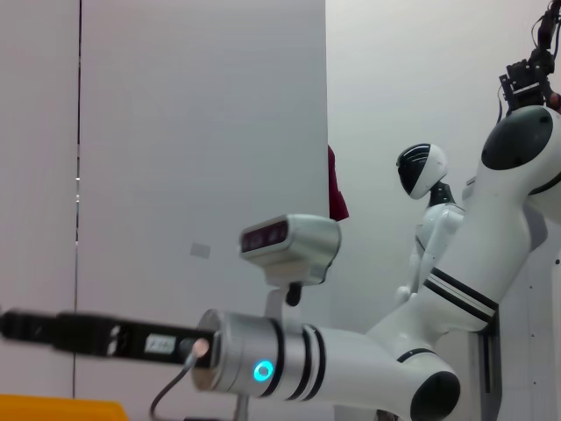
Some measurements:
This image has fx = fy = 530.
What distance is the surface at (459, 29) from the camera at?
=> About 2.59 meters.
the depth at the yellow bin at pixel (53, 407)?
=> About 0.50 meters.
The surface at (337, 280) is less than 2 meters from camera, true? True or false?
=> False.
